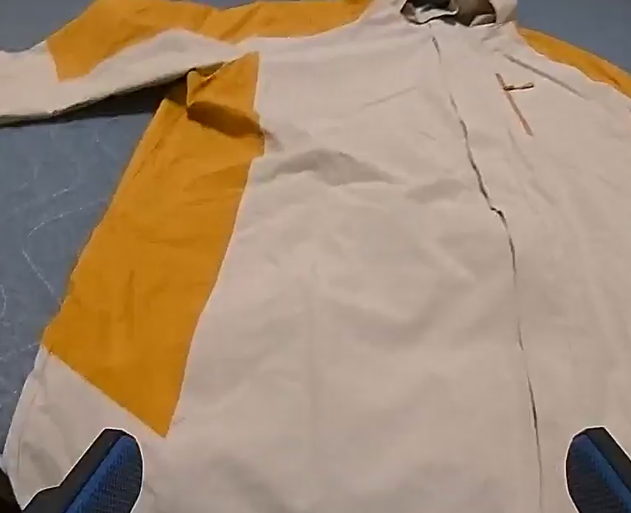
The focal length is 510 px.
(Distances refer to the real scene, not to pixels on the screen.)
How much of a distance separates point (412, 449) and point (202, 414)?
117 mm

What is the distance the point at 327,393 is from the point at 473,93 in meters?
0.388

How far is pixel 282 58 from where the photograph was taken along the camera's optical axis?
1.723ft

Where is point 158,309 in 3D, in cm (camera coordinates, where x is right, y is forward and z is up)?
(-10.0, 31.4, -3.2)

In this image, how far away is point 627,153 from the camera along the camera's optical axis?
1.590 ft

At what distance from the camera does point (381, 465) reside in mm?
255

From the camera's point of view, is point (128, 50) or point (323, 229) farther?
point (128, 50)

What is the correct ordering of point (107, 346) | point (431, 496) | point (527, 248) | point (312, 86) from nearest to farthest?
point (431, 496)
point (107, 346)
point (527, 248)
point (312, 86)

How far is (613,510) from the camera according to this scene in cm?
7.9

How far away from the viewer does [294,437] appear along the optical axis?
0.865 feet

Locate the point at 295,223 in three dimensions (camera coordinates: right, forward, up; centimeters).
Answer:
(-1.5, 37.2, 2.4)

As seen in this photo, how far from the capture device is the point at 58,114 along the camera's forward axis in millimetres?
479

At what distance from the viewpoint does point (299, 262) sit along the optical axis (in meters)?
0.347

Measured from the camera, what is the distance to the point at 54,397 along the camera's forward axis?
0.263 metres

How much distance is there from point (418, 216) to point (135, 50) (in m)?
0.368

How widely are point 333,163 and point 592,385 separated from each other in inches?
10.15

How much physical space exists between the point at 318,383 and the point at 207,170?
208 millimetres

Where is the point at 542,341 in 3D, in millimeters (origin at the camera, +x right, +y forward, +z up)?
(148, 310, -55)

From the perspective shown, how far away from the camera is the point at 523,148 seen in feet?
1.507

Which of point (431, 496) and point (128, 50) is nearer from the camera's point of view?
point (431, 496)

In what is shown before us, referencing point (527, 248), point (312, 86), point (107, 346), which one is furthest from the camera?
point (312, 86)

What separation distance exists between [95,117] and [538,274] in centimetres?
44.0
